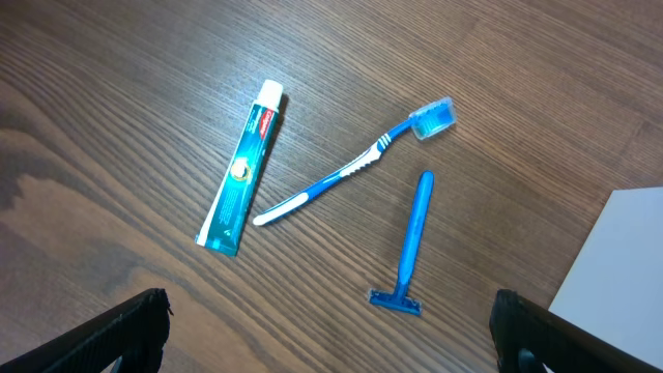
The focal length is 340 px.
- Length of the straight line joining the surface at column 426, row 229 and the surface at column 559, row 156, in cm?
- About 12.9 cm
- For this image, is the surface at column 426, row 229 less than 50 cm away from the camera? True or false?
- True
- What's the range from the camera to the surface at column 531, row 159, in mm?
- About 280 mm
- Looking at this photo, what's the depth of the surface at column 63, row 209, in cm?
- About 28.1 cm
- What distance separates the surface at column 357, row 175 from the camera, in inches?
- About 11.1 in
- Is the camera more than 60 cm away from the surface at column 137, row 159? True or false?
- False
